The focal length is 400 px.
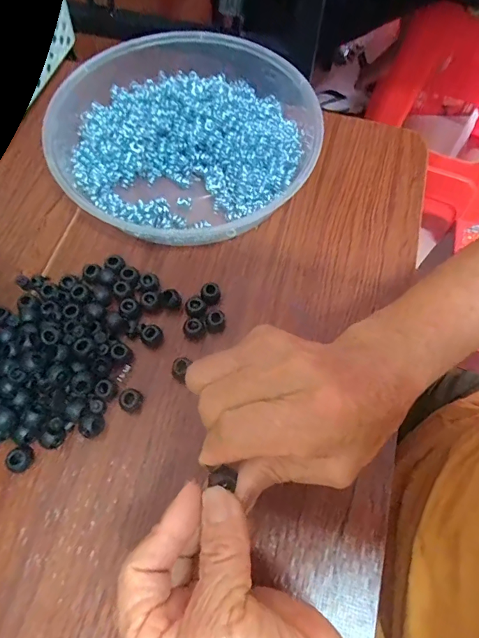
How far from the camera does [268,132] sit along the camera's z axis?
13.14 inches

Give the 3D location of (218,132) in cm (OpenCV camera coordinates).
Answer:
(-1.8, -15.7, 33.6)

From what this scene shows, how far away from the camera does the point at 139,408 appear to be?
0.903 feet

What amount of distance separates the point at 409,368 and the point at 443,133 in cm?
131.7

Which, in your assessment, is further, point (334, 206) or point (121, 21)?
point (121, 21)

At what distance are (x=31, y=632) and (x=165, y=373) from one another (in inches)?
6.49

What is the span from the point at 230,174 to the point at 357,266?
0.434 ft

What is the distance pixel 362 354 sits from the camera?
0.21m

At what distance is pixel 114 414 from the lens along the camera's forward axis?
0.28 metres

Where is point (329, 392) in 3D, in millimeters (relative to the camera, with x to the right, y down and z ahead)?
(36, 30, 160)

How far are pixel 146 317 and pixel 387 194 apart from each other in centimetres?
23.7

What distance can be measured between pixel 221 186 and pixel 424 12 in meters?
0.55

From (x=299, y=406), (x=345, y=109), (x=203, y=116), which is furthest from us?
(x=345, y=109)

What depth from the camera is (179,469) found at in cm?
27.4

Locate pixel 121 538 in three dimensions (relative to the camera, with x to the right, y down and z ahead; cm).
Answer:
(-7.4, 13.9, 25.2)

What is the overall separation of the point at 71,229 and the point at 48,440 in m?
0.17

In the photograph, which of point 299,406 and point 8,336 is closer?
point 299,406

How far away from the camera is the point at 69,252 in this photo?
327mm

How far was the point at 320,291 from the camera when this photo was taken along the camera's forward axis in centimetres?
31.4

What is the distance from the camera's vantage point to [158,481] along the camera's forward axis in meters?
0.27

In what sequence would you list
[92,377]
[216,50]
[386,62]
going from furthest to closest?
[386,62] → [216,50] → [92,377]

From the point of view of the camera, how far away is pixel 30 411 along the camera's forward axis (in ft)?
0.83

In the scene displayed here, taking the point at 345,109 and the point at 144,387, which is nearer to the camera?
the point at 144,387
